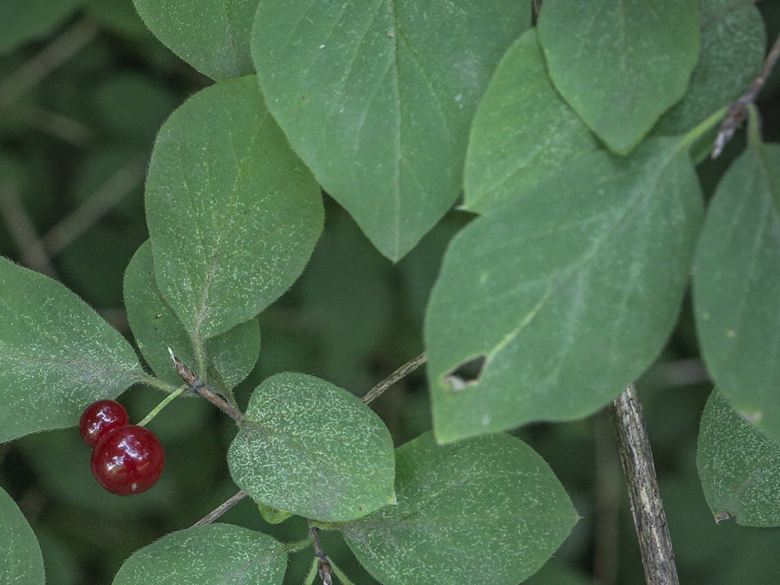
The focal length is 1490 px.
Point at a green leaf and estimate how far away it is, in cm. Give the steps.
Position in the image: (562, 292)
Endpoints: (436, 432), (688, 157)
Apparent span = √((688 - 436)² + (432 - 157)²) = 373 px
Actual span ≈ 3.7 cm
Distance = focal length × actual span / apparent span = 1490 × 3.7 / 373 = 14.8 cm
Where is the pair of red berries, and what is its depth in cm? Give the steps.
Position in the image: (121, 449)
Endpoints: (90, 405), (147, 489)
Apparent span = √((147 - 90)² + (489 - 405)²) = 102 px
Actual span ≈ 1.2 cm
Distance = focal length × actual span / apparent span = 1490 × 1.2 / 102 = 17.5 cm
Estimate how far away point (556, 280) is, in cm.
14.7
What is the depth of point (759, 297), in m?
0.14
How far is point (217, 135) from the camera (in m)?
0.17
